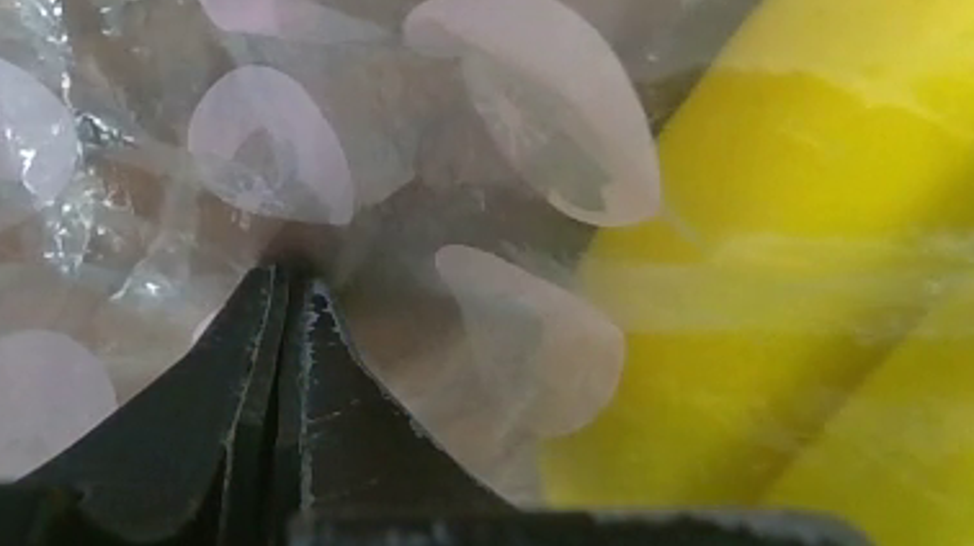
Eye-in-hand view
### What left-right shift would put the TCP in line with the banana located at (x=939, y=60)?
Roughly 0.07 m to the right for the banana located at (x=939, y=60).

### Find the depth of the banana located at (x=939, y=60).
Looks like 0.10 m.

